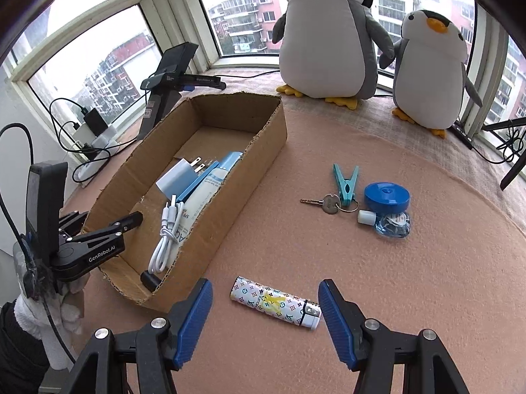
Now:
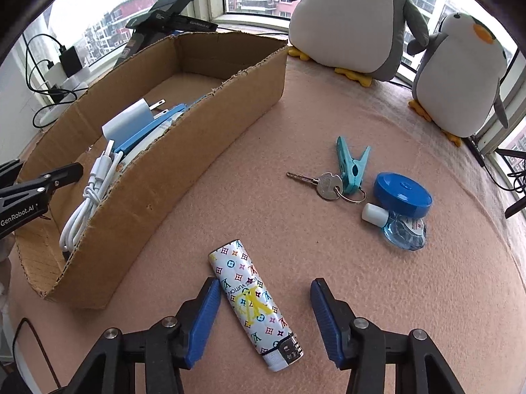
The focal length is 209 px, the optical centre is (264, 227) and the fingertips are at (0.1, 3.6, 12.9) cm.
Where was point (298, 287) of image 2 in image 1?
[319, 275]
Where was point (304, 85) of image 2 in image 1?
[303, 123]
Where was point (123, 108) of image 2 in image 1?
[168, 166]
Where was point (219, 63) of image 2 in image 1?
[233, 118]
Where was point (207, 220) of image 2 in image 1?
[251, 241]
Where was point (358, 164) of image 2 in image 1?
[349, 183]
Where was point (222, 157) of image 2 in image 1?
[253, 195]
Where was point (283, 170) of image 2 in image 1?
[297, 198]
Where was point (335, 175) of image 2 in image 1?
[334, 195]
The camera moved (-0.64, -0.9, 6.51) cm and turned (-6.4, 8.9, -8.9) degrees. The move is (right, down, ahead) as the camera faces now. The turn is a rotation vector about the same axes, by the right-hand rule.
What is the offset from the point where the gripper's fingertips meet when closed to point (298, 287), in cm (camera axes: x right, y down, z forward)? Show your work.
Same point in image 1: (319, 275)
Lens distortion: small
With the camera's turn undone = (319, 275) rotated by (6.4, -8.9, 8.9) degrees = (279, 255)
Parallax in y = 255 − 287 = -32 px
Pixels from centre = 255 − 227 = 28 px
Depth = (focal length × move down − pixels from centre × move ahead) ÷ parallax = (209 × (-0.9) − 28 × 6.51) ÷ (-32) = (-188.1 − 182.28) ÷ (-32) = -370.38 ÷ (-32) = 11.6 cm
Right of the camera ≈ 2.0 cm
Down from the camera ≈ 3.5 cm
From the fingertips = (right, down, depth) − fingertips = (2.0, 3.5, 11.6) − (0.1, 3.6, 12.9) = (1.9, -0.1, -1.3) cm
If I closed now, would that point be between the fingertips? yes
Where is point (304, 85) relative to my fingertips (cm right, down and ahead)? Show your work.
Same point in image 1: (303, 123)
Lens distortion: too large to triangulate
Depth by eye ≈ 19.8 cm
Right of the camera ≈ 4.7 cm
Down from the camera ≈ -16.6 cm
From the fingertips = (right, down, depth) − fingertips = (4.7, -16.6, 19.8) − (0.1, 3.6, 12.9) = (4.6, -20.2, 6.9) cm
If I closed now, would that point be between the fingertips? no
